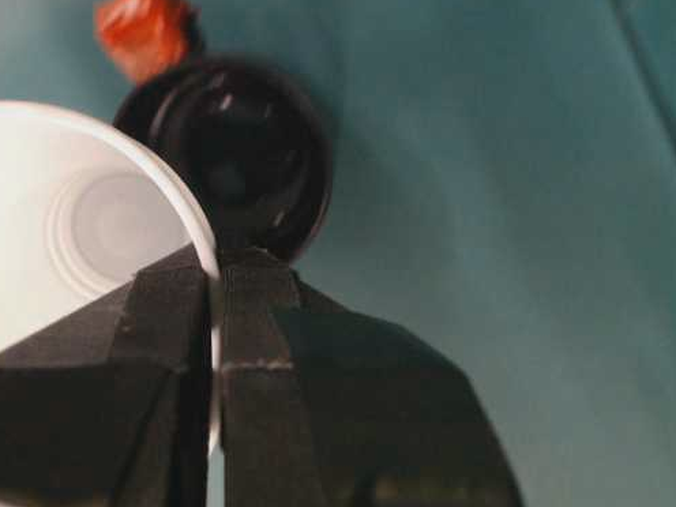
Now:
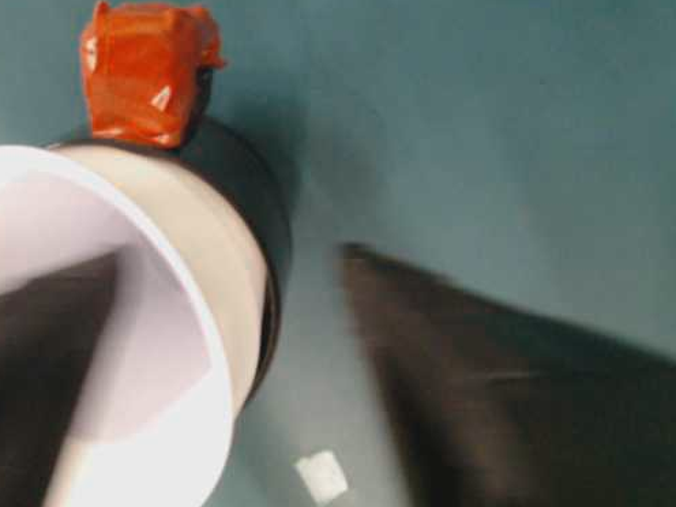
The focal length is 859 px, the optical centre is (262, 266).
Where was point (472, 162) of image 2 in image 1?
[441, 148]
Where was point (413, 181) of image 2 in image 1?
[399, 162]
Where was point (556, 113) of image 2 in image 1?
[501, 113]
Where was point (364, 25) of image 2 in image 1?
[363, 50]
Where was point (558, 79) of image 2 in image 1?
[501, 88]
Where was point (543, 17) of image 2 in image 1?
[489, 44]
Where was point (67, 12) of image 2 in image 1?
hidden
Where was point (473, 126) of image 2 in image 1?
[441, 122]
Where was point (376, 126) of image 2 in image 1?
[372, 122]
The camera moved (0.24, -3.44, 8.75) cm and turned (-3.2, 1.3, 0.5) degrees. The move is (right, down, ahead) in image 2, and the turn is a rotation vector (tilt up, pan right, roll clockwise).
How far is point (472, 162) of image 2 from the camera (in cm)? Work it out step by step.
In image 1: (441, 148)
Lens distortion: small
Corrected for the turn = (441, 148) rotated by (3.2, -1.3, -0.5) degrees = (421, 98)
Parallax in y = 98 − 162 = -64 px
Pixels from centre = 98 − 266 = -168 px
Depth = (focal length × move down − pixels from centre × move ahead) ÷ parallax = (859 × (-3.44) − (-168) × 8.75) ÷ (-64) = (-2954.96 − (-1470)) ÷ (-64) = -1484.96 ÷ (-64) = 23.2 cm
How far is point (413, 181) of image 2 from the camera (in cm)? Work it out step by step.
In image 1: (399, 162)
Lens distortion: small
Corrected for the turn = (399, 162) rotated by (3.2, -1.3, -0.5) degrees = (379, 112)
Parallax in y = 112 − 181 = -69 px
Pixels from centre = 112 − 266 = -154 px
Depth = (focal length × move down − pixels from centre × move ahead) ÷ parallax = (859 × (-3.44) − (-154) × 8.75) ÷ (-69) = (-2954.96 − (-1347.5)) ÷ (-69) = -1607.46 ÷ (-69) = 23.3 cm
